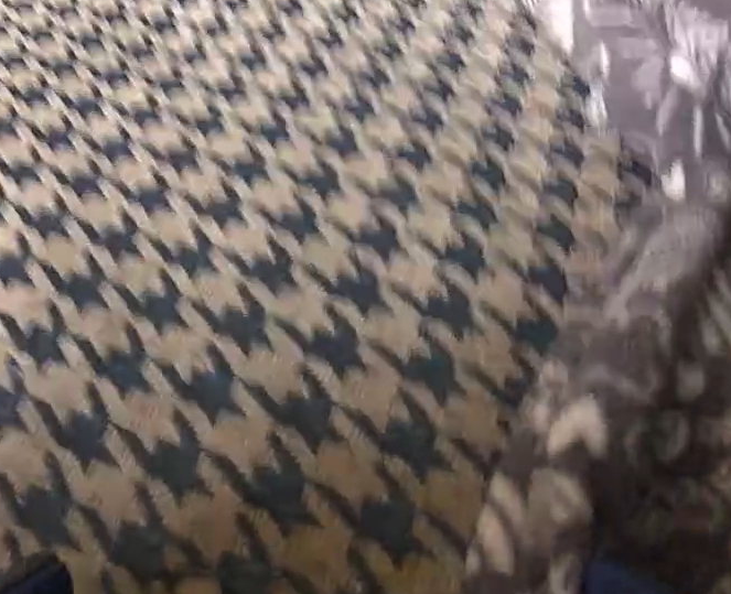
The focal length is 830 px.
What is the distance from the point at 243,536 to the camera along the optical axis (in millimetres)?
162

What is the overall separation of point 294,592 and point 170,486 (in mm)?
37

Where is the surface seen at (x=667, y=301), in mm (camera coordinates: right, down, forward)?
(67, 0, 175)

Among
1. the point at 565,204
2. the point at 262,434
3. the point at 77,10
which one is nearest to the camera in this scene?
the point at 262,434

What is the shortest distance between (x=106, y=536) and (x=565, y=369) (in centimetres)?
10.4

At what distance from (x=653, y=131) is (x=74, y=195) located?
17.4 cm

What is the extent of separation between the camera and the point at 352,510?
0.167m

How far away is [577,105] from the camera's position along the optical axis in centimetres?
28.4

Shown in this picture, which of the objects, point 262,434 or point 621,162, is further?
point 621,162

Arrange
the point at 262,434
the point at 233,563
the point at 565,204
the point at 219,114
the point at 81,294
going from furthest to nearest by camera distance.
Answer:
1. the point at 219,114
2. the point at 565,204
3. the point at 81,294
4. the point at 262,434
5. the point at 233,563

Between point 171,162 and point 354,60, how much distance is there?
85mm

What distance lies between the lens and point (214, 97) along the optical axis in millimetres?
282

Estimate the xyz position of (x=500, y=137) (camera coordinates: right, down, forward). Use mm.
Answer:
(45, -54, 269)

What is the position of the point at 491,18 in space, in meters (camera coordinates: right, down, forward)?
(0.052, -0.116, 0.324)

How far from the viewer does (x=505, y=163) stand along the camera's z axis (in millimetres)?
257

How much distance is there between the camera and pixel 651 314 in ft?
0.566

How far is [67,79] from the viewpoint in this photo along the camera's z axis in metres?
0.289

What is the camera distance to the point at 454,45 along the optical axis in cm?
30.9

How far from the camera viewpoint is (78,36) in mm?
313

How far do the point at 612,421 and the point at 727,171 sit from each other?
92 millimetres

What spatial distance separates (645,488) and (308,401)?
77mm

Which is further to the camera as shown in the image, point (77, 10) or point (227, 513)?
point (77, 10)
